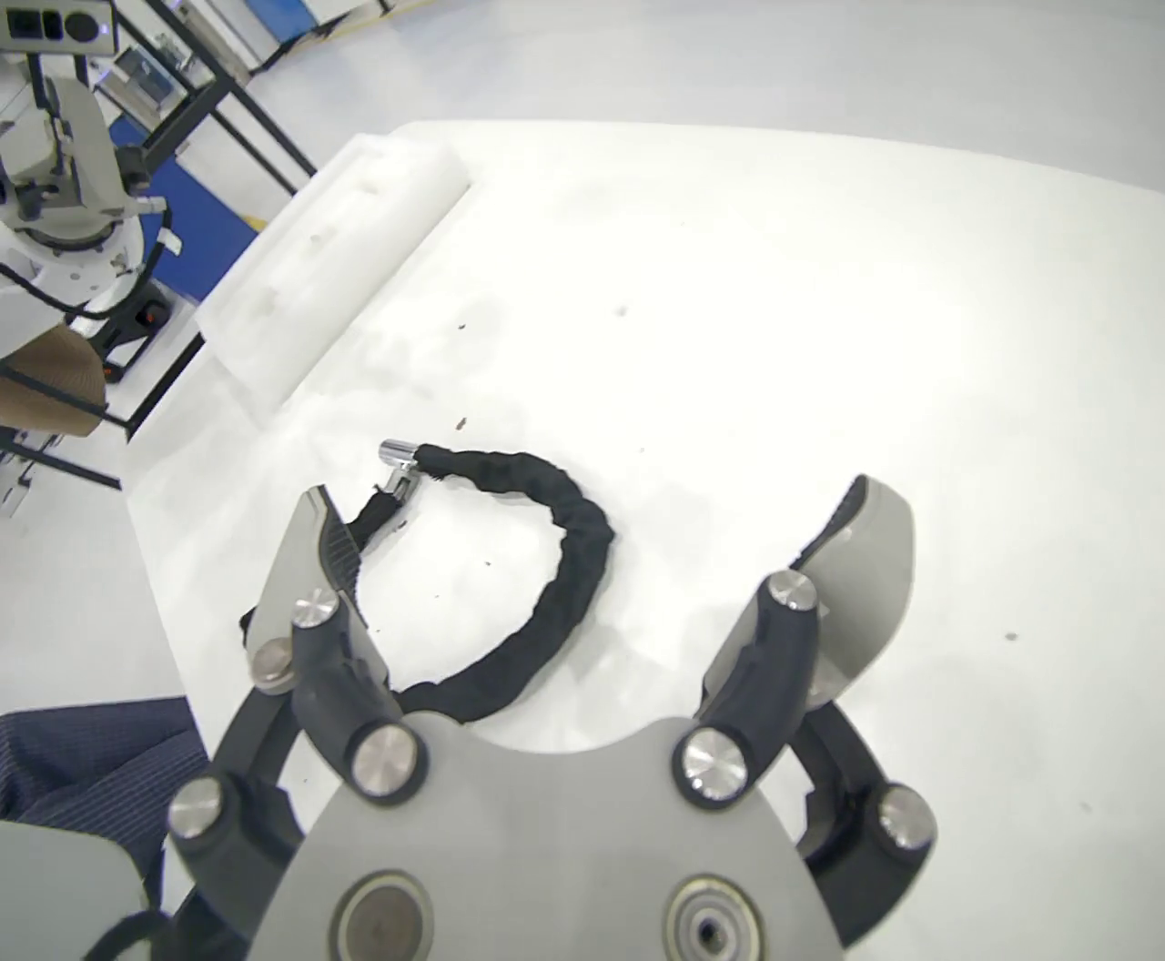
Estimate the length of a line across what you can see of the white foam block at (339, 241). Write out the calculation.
Actual span ≈ 29.4 cm
Edges: (228, 370), (425, 142)
Span in the image = √((425 − 228)² + (370 − 142)²) = 301 px
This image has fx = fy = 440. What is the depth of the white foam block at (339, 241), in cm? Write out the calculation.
Distance from the camera = focal length × actual span / span in the image = 440 × 29.4 / 301 = 43.0 cm
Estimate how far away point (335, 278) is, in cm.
40.0
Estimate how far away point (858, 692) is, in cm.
16.6
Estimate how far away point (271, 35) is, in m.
3.642
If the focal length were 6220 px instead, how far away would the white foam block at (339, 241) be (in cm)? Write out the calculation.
Distance from the camera = focal length × actual span / span in the image = 6220 × 29.4 / 301 = 607.5 cm
